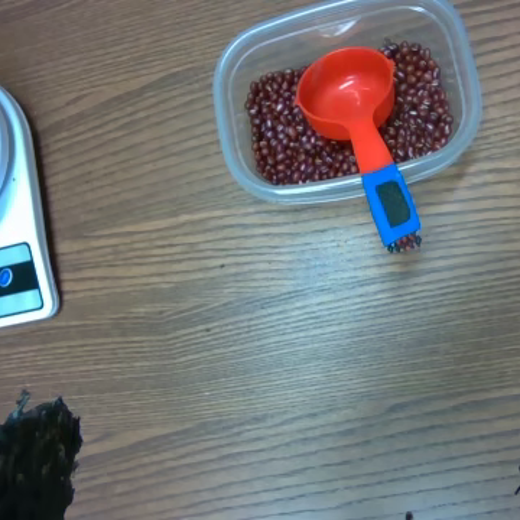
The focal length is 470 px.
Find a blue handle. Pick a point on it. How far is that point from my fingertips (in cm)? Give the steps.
Where the fingertips would meet: at (309, 430), depth ≈ 9.5 cm
Blue handle: at (393, 208), depth ≈ 25.8 cm
Forward = object depth − fingertip depth = 25.8 − 9.5 = 16.3 cm
Right of the fingertips ≈ 4.6 cm
Down from the fingertips ≈ -6.2 cm
Total distance = √(forward² + right² + down²) = √(16.3² + 4.6² + (-6.2)²) = 18.0 cm
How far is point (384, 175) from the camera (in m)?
0.267
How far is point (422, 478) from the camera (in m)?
0.333
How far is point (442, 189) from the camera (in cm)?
34.3
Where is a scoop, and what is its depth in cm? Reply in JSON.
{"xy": [345, 93], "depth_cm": 33.1}
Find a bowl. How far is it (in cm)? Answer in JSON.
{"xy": [293, 38], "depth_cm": 30.3}
